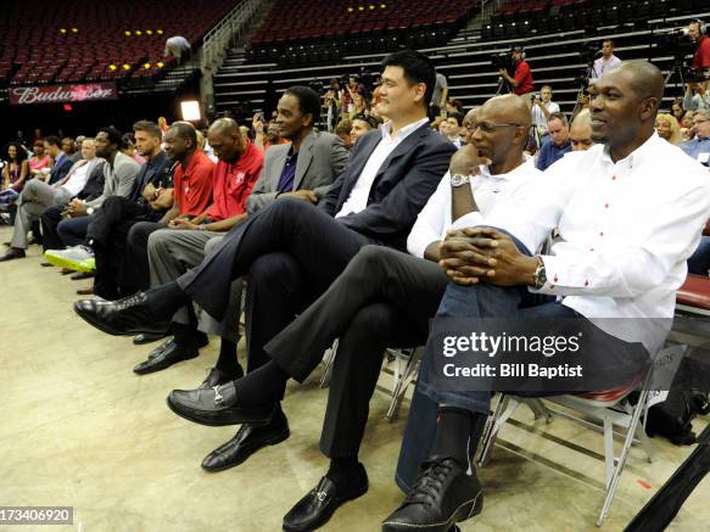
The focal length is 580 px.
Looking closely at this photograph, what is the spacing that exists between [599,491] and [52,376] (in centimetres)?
243

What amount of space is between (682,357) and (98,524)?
187 centimetres

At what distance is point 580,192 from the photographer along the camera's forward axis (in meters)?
1.77

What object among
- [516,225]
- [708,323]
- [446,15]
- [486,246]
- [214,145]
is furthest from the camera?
[446,15]

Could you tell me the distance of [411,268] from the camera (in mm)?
1643

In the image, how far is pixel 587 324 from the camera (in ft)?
5.10

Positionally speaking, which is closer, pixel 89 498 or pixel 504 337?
pixel 504 337

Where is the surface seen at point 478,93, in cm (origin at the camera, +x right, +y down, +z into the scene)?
(229, -321, 1076)

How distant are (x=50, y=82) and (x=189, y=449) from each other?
13121 mm

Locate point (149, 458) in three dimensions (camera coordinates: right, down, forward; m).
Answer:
(-0.71, 0.67, 2.03)

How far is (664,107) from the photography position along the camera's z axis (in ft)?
27.3

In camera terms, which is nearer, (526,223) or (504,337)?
(504,337)

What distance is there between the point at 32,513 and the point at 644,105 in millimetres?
2173

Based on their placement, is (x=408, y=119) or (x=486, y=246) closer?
(x=486, y=246)

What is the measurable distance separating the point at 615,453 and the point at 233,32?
53.8 ft

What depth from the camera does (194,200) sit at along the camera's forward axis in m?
3.49

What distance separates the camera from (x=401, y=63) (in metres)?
2.43

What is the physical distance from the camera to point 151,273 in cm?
301

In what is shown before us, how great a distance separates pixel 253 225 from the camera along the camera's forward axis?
6.52 ft

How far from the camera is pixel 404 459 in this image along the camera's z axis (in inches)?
62.3

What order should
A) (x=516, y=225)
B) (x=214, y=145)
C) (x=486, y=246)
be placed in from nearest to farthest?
1. (x=486, y=246)
2. (x=516, y=225)
3. (x=214, y=145)

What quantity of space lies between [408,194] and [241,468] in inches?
45.4

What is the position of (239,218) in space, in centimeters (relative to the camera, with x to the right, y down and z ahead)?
(-62, -25, 311)
